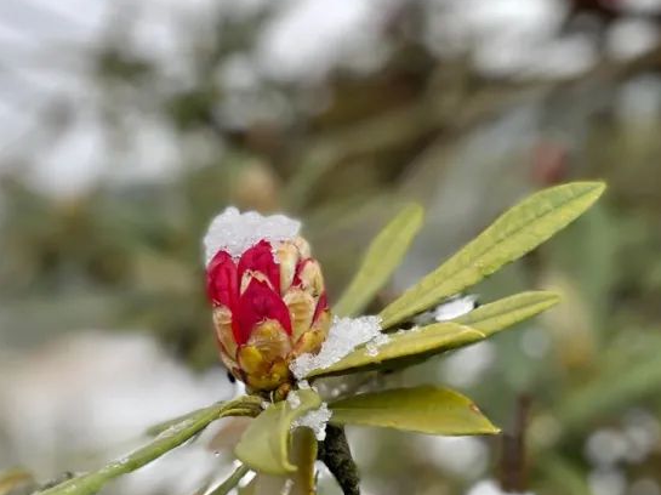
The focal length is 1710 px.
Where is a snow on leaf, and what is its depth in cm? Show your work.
Pixel: (337, 343)
Endpoints: (294, 371), (379, 318)
Size in pixels = √((379 - 294)² + (371 - 318)²) = 100 px
Actual size ≈ 2.3 cm
Depth = focal length × actual size / size in pixels = 1710 × 2.3 / 100 = 39.3 cm
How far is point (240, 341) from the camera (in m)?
0.384
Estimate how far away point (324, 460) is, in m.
0.376
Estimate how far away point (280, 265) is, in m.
0.387
